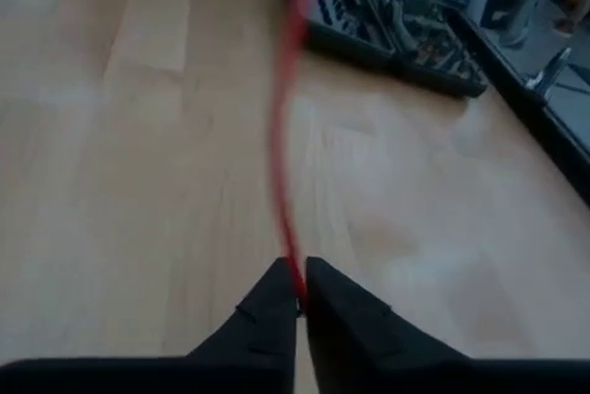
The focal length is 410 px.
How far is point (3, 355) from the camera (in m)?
0.12
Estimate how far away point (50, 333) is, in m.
0.13
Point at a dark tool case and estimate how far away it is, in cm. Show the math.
Position in the image: (377, 24)
Opposite edges: (314, 2), (468, 52)
Span in pixels = sqrt((468 - 314)^2 + (52 - 2)^2) = 162 px
Physical span ≈ 15.0 cm
Depth = focal length * physical span / span in pixels = 410 * 15.0 / 162 = 38.0 cm
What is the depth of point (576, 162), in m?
0.31
